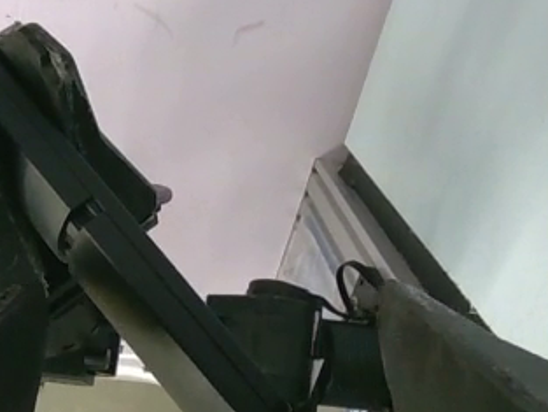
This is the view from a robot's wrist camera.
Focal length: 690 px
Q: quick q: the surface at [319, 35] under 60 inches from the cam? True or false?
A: true
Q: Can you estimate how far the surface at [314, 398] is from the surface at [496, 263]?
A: The distance is about 6 inches.
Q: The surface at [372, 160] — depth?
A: It's about 25 inches away.
